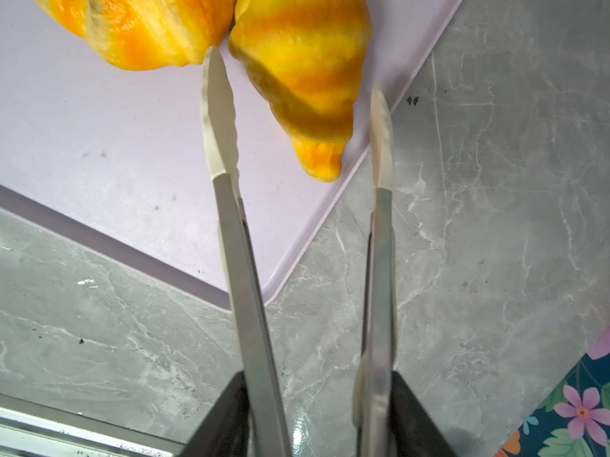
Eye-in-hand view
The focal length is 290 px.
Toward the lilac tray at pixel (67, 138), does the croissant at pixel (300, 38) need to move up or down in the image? Down.
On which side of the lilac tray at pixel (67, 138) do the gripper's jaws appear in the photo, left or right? Right.
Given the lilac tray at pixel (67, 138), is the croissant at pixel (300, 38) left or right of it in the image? Right.
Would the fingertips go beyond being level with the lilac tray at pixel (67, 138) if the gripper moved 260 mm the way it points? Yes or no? Yes.
